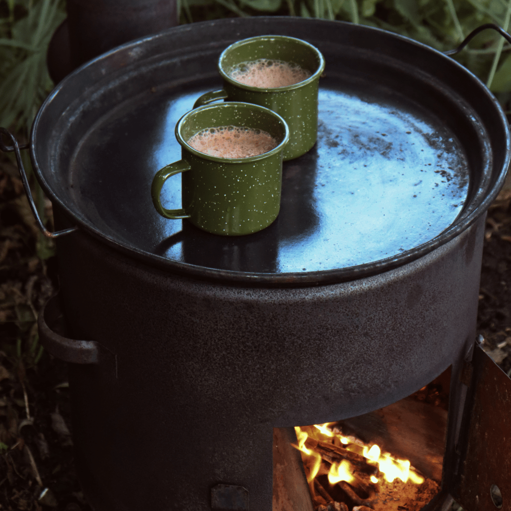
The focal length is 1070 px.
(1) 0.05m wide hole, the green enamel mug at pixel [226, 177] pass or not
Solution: Nope
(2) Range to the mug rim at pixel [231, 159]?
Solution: 0.754m
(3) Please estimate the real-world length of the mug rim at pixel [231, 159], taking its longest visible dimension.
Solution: 0.083m
